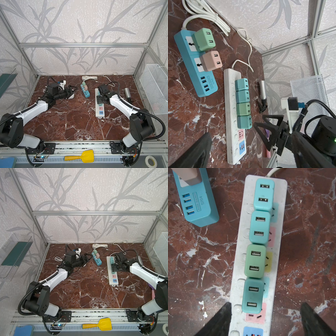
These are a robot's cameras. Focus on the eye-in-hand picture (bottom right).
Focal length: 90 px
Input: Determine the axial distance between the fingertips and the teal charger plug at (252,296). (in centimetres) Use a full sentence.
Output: Along the gripper's pointing direction, the teal charger plug at (252,296) lies ahead of the fingertips by 2.3 cm.
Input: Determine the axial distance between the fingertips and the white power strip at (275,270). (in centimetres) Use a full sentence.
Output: Along the gripper's pointing direction, the white power strip at (275,270) lies ahead of the fingertips by 7.5 cm.
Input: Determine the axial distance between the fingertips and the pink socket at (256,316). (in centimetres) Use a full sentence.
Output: Along the gripper's pointing direction, the pink socket at (256,316) lies ahead of the fingertips by 4.0 cm.
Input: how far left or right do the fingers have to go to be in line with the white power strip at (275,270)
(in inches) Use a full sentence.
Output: Relative to the jaws, the side-to-side position of the white power strip at (275,270) is 0.8 in right.
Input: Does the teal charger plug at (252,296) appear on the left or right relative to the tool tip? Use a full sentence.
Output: The teal charger plug at (252,296) is positioned to the gripper's left.
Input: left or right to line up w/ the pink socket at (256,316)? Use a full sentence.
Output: The side of the gripper that the pink socket at (256,316) is on is the left.
